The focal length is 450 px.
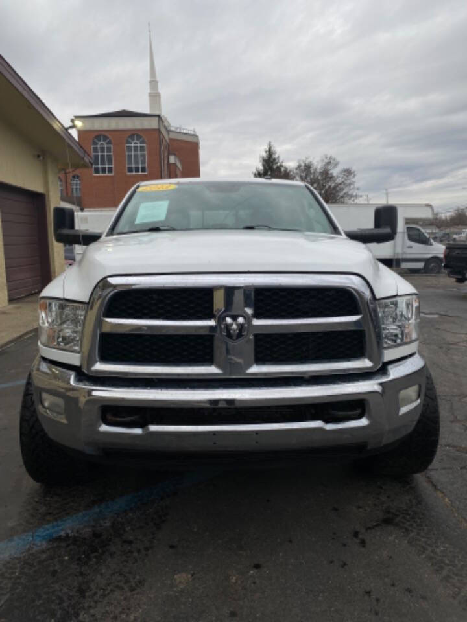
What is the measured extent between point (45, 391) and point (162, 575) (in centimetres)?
96

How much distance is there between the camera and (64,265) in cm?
1484

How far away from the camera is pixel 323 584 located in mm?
1901

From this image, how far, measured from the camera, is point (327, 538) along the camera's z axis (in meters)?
2.21

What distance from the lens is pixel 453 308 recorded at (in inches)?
399

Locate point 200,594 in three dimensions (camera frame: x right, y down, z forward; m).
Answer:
(-0.14, 1.16, 1.85)

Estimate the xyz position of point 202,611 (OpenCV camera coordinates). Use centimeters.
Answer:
(-12, 118, 176)

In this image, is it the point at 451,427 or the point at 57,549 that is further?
the point at 451,427

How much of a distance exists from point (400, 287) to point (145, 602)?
70.5 inches

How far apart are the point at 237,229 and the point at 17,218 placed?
10.3 meters

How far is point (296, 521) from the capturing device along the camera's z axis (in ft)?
7.65

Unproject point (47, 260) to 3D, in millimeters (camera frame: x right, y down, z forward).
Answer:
(-5468, -1498, 13281)

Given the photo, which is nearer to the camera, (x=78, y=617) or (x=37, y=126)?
(x=78, y=617)

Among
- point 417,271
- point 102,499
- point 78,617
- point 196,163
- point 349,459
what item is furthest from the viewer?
point 196,163

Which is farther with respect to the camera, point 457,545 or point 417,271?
point 417,271

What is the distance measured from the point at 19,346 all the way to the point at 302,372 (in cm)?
561

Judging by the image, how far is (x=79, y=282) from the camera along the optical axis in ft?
6.97

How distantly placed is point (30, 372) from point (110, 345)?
0.62 meters

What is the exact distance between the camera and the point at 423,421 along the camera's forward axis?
7.86 feet

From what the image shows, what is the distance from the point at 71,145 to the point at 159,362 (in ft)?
41.0

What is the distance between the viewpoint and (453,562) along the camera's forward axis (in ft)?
6.68

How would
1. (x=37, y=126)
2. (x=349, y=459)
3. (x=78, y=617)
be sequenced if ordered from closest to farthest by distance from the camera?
(x=78, y=617) < (x=349, y=459) < (x=37, y=126)

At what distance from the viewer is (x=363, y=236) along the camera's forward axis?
345 cm
